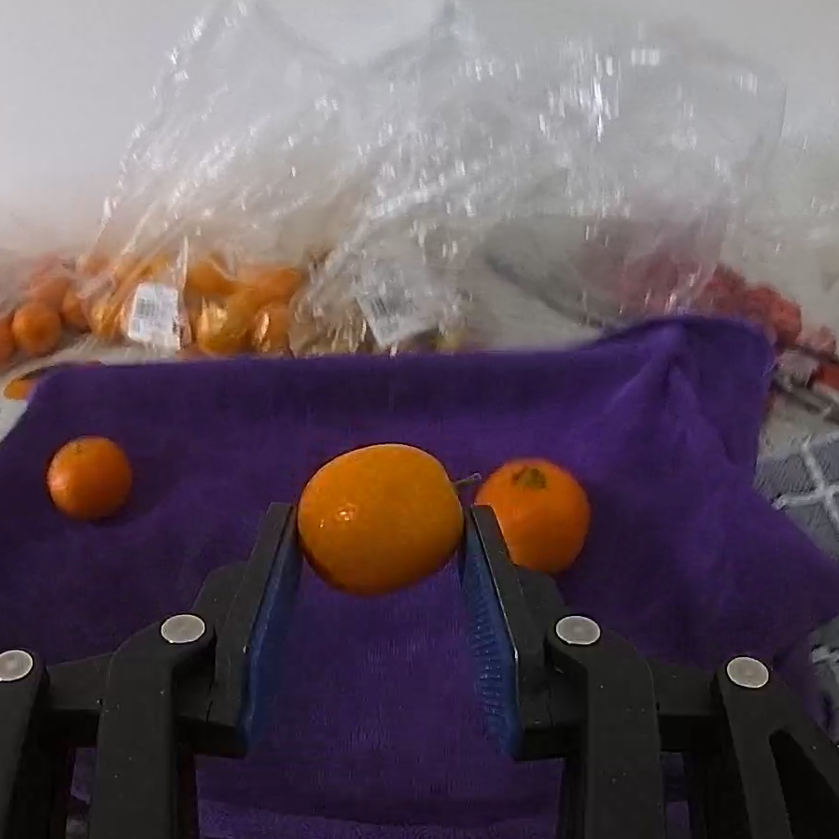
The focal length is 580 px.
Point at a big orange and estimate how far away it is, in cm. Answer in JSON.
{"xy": [382, 512], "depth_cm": 10.4}
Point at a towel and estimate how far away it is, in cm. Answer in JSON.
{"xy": [371, 761], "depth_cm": 15.3}
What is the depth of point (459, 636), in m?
0.186
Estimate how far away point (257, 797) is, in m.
0.143
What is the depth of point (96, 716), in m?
0.062
